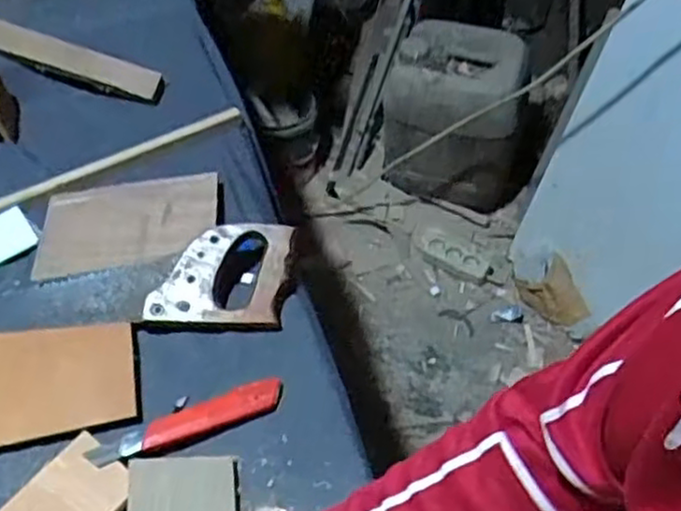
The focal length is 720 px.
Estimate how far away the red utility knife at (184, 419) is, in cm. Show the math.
Edges: (89, 461), (282, 388)
Actual span across the view: about 18.7 cm
Span in pixels = sqrt((282 - 89)^2 + (461 - 388)^2) = 206 px
Distance from the camera = focal length * actual span / span in pixels = 720 * 18.7 / 206 = 65.4 cm
